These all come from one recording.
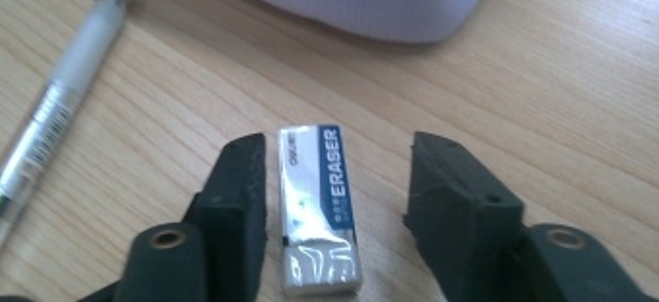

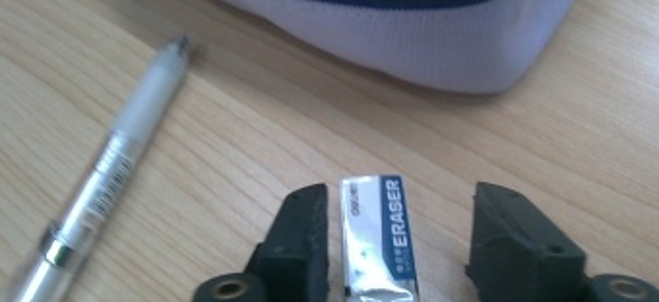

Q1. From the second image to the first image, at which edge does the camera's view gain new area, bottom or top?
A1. bottom

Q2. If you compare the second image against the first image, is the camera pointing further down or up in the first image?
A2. down

